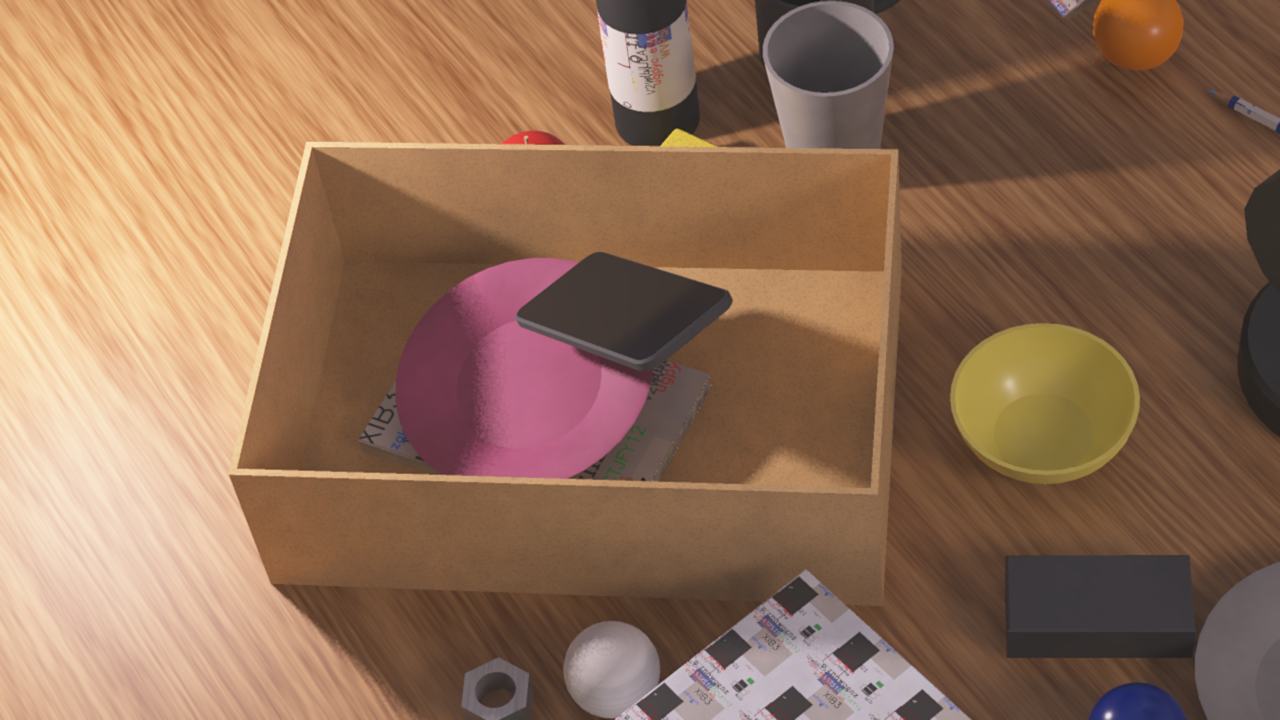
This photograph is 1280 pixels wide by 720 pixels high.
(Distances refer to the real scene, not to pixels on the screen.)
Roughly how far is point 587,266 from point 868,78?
24.3 centimetres

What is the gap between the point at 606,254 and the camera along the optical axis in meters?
1.70

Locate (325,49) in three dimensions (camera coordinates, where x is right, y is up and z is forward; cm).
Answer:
(-22.8, 22.5, 193.4)

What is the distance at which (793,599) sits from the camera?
1.54 m

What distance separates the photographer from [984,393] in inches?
65.89

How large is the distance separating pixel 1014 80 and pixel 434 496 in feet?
1.81

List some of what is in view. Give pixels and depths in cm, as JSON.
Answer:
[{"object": "ball", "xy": [610, 668], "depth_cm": 153.6}, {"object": "nut", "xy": [496, 680], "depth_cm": 158.8}]

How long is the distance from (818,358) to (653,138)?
218 mm

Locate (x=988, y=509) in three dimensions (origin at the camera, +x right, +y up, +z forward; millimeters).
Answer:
(215, -92, 1640)

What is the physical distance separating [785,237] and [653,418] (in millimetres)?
154

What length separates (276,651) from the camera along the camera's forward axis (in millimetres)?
1628

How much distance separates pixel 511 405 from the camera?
1693mm

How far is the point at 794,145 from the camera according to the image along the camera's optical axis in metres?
1.77

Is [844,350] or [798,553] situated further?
[844,350]

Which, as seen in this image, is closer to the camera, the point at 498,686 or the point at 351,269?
the point at 498,686

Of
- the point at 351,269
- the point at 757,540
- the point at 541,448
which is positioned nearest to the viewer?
the point at 757,540

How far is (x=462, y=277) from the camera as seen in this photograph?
1.79m

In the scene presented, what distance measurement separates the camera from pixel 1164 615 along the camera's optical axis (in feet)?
5.07
